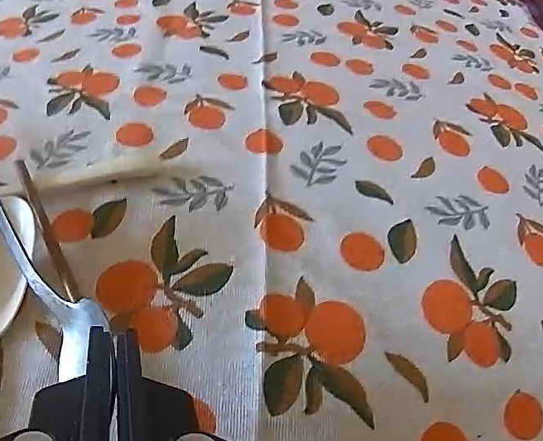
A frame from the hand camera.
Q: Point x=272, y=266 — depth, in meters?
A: 0.218
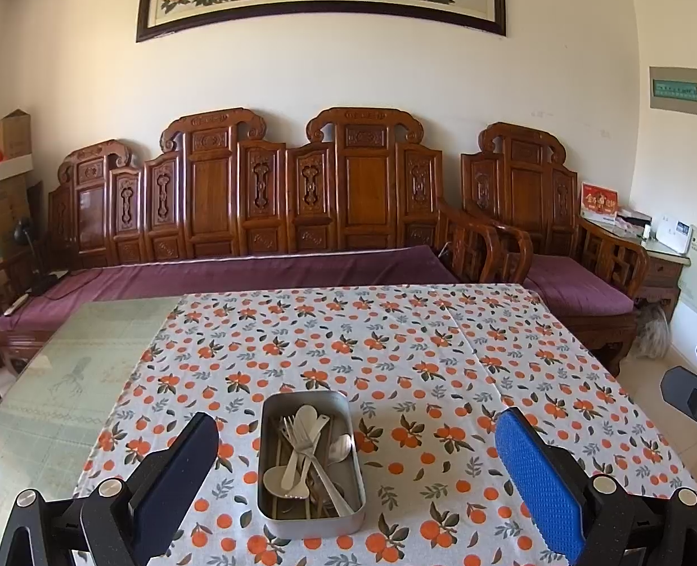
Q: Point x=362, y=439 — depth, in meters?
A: 0.467
